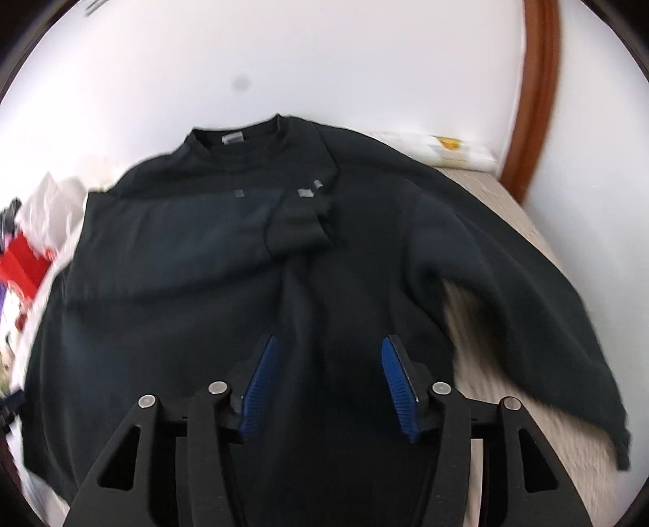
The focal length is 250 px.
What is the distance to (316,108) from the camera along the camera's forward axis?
34.1 cm

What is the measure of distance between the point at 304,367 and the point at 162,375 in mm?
118

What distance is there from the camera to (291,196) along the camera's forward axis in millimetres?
296

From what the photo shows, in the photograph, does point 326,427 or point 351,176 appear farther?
point 351,176

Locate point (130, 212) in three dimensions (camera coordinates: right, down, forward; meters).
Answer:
(-0.306, -0.099, 0.285)

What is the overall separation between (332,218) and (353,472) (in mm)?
237

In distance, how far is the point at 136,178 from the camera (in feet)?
1.040

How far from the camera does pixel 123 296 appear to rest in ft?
0.694

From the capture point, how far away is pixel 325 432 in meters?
0.138

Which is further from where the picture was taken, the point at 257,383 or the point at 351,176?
the point at 351,176

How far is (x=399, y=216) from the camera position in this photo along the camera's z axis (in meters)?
0.256

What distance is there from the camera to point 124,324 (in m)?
0.193

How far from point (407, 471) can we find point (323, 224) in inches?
9.35

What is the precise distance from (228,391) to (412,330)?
143mm

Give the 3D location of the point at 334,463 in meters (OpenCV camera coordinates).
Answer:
(0.003, 0.115, 0.124)

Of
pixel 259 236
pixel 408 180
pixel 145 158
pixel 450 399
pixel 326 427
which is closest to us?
pixel 450 399

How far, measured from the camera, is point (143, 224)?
0.265m
